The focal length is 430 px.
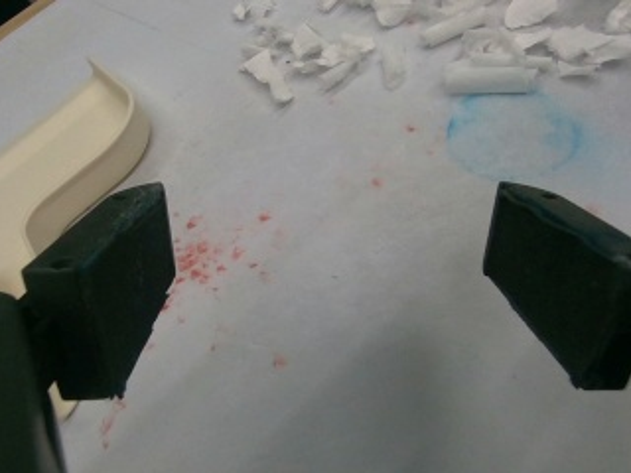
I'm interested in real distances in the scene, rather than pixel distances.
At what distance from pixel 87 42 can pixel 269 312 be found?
0.267m

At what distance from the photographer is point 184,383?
0.141m

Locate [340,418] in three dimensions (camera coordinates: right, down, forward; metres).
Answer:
(0.007, 0.052, 0.123)

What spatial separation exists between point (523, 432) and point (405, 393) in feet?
0.101

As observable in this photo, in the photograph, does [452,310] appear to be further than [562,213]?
Yes

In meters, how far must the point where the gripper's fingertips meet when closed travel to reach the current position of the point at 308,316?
0.047

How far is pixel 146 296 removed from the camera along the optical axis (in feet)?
0.292

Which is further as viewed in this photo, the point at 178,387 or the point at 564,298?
the point at 178,387

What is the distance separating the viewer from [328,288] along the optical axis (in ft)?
0.479

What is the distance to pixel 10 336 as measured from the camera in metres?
0.062

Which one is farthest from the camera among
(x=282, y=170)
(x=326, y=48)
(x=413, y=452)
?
(x=326, y=48)

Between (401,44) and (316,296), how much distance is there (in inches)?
5.19

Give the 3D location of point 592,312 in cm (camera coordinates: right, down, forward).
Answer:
(4.7, 1.3, 7.2)

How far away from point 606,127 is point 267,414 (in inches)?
5.91

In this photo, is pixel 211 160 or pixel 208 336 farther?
pixel 211 160

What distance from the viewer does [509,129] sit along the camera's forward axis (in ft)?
0.528

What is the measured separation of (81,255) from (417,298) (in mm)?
98

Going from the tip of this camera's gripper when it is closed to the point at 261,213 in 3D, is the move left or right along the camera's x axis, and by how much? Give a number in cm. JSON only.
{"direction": "left", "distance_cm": 2.5}

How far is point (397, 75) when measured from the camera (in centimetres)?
19.2

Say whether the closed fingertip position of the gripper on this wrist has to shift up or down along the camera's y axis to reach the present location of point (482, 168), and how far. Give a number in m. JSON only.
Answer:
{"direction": "up", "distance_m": 0.020}

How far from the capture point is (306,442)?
0.400 ft

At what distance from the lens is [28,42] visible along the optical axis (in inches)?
13.00

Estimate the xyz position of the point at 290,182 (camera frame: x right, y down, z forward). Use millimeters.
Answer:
(-10, -22, 176)

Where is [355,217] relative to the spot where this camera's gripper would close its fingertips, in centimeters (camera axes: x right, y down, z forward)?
(1.2, -0.2, 5.0)

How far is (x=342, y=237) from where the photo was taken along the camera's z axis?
0.509 feet

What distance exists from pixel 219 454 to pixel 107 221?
0.266 ft

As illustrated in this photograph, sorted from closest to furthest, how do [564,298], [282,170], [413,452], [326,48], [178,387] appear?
1. [564,298]
2. [413,452]
3. [178,387]
4. [282,170]
5. [326,48]
